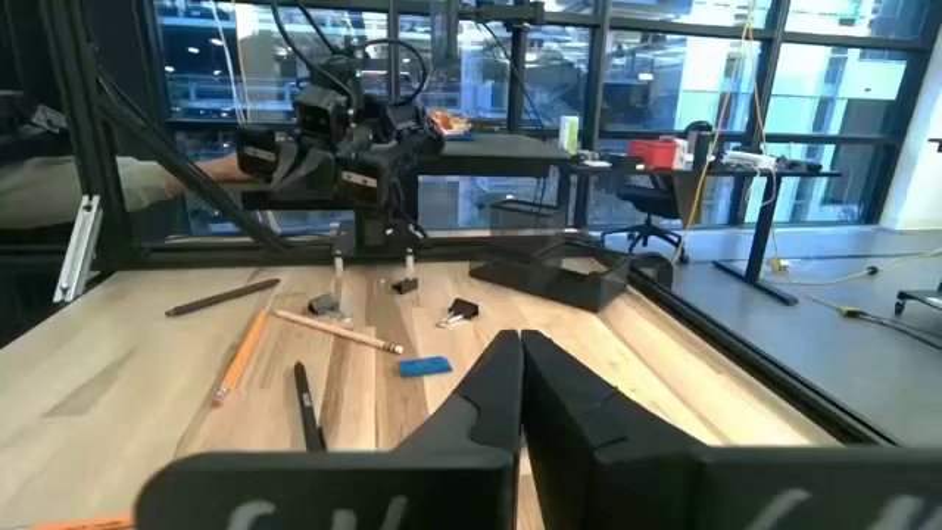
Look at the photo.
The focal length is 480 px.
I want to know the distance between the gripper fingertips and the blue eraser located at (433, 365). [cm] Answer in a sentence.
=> The fingertips are 36.4 cm from the blue eraser located at (433, 365).
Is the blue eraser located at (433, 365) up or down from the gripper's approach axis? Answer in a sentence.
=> To aim directly at the blue eraser located at (433, 365), the end effector must shift, in its own frame, down.
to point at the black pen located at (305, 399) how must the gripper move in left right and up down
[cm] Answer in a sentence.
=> I'd say 15.8 cm to the left and 19.0 cm down.
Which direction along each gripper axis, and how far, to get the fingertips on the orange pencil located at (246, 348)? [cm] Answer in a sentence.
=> The fingertips will meet the orange pencil located at (246, 348) after a gripper-frame move of 24.6 cm to the left, 19.0 cm down and 32.1 cm forward.
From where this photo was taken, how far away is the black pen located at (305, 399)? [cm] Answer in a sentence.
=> Its depth is about 40.0 cm.
